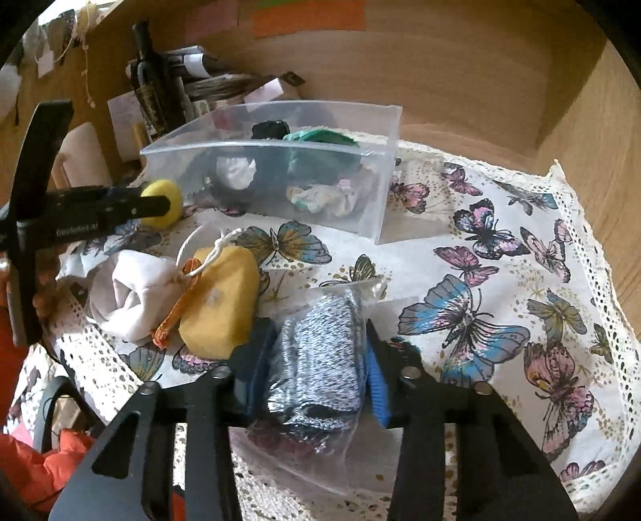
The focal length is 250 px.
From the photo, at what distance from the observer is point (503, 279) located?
0.462ft

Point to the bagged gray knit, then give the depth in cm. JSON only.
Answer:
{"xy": [318, 360], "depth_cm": 9.0}

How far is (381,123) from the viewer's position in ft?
0.843

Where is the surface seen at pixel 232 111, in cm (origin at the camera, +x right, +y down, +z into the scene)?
(-12.1, -22.7, 29.7)

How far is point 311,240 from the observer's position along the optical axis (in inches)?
7.44

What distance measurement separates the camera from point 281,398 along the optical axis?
0.079 m

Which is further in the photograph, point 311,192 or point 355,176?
point 311,192

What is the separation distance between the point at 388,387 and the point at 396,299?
8.5 centimetres

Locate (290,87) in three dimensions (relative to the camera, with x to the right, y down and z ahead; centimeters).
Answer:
(-4.1, -30.6, 34.2)

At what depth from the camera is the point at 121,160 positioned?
0.366 meters

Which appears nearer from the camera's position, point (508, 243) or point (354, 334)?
point (354, 334)

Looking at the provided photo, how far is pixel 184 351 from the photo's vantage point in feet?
0.408

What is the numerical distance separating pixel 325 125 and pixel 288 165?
0.551 ft

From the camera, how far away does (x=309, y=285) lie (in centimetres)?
16.1

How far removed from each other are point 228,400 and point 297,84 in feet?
1.523

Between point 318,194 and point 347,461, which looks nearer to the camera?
point 347,461

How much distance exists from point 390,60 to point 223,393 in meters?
0.448

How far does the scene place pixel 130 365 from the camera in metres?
0.114
